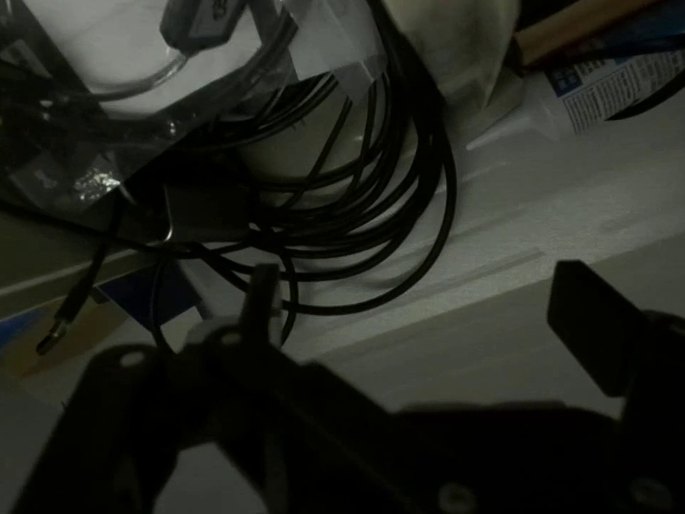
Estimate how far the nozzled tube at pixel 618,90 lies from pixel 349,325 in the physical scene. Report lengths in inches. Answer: 8.7 inches
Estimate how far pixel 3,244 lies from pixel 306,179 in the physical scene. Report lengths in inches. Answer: 6.5 inches
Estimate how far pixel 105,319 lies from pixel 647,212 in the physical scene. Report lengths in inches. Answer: 13.5 inches
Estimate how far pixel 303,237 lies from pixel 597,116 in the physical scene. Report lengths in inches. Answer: 6.8 inches
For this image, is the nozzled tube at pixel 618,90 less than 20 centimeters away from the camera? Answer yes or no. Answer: No
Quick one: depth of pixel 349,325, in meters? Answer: 0.377 meters
